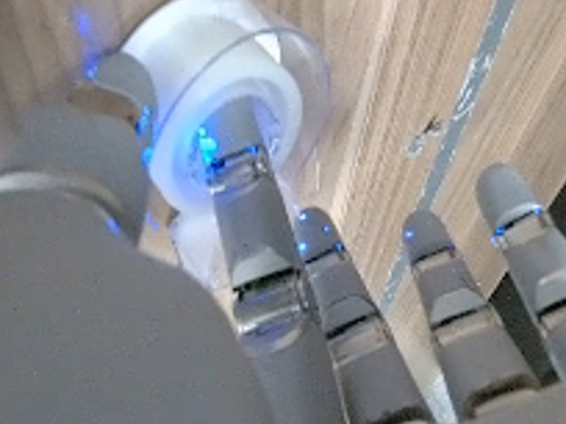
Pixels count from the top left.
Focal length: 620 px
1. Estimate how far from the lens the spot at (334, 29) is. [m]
~0.194 m
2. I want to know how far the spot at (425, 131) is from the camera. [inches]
~11.3 in
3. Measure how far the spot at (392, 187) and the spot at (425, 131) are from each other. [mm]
~30 mm
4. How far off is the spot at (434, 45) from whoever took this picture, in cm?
~24.2 cm
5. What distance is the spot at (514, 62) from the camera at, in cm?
~30.8 cm
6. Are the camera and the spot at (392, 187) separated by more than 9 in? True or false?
true
